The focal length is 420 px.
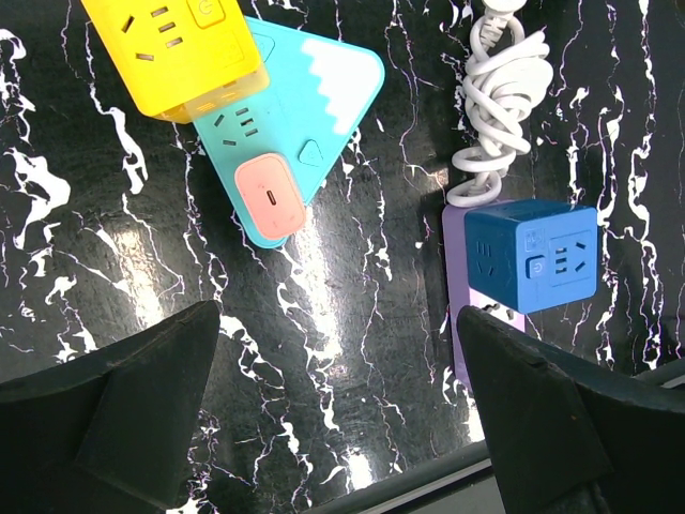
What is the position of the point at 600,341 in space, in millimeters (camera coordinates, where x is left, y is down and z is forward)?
(-253, 79, 407)

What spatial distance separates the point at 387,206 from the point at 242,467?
9.01 inches

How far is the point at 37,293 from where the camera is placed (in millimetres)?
256

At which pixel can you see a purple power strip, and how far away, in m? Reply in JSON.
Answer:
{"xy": [455, 255], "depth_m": 0.318}

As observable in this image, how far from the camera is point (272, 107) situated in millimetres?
242

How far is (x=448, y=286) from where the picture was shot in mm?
338

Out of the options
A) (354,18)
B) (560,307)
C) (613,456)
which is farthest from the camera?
(560,307)

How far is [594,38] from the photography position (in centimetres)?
34.4

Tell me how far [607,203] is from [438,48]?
214mm

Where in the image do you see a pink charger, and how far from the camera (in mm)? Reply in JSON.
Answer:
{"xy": [271, 196], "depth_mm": 214}

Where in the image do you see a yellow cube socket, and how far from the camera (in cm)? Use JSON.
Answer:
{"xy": [177, 48], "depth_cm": 17.7}

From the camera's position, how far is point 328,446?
1.107 feet

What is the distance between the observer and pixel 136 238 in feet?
0.878

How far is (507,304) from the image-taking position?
26.4 centimetres

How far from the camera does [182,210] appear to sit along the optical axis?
0.273 meters

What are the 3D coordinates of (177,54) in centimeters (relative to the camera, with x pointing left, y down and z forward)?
(7.2, -8.9, 17.7)

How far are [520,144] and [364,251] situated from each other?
5.20 inches

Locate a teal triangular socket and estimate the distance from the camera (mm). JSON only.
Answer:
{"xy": [294, 106], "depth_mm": 243}

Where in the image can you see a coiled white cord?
(495, 96)

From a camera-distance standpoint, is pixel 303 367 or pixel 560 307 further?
pixel 560 307

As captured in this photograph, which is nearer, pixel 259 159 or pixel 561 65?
pixel 259 159

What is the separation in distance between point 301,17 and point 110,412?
27.2cm

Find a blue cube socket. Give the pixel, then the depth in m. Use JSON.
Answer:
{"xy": [533, 256], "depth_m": 0.249}
